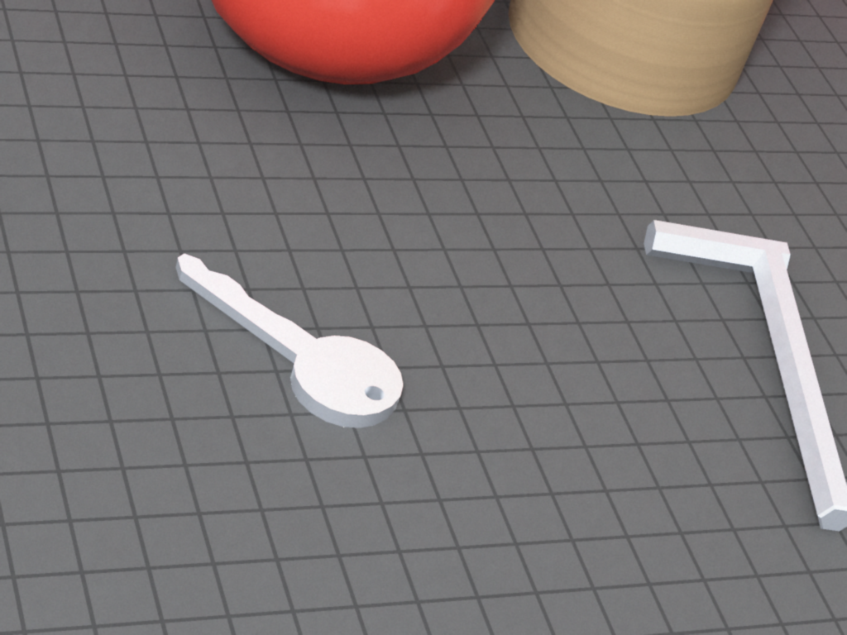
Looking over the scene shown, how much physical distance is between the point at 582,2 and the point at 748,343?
95 mm

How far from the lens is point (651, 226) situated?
452 millimetres

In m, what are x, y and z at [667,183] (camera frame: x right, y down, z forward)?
(0.056, -0.031, 0.475)

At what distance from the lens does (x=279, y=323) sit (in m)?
0.401

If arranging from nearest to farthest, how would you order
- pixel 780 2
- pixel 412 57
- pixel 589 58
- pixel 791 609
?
pixel 791 609, pixel 412 57, pixel 589 58, pixel 780 2

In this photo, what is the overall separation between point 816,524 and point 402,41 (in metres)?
0.134

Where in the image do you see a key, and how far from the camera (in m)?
(320, 364), 0.394 m

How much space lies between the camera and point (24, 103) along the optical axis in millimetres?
436

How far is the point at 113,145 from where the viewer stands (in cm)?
43.3

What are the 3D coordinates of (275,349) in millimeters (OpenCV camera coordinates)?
(-29, 6, 399)

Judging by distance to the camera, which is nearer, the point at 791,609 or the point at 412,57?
the point at 791,609

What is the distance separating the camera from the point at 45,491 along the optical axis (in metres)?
0.358

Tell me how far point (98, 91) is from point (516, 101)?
0.100m

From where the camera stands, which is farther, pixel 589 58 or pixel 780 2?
pixel 780 2

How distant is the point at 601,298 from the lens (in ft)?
1.434

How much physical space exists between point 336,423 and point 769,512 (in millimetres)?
87

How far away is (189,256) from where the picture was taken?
0.408 metres

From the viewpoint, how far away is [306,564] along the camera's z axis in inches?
14.22
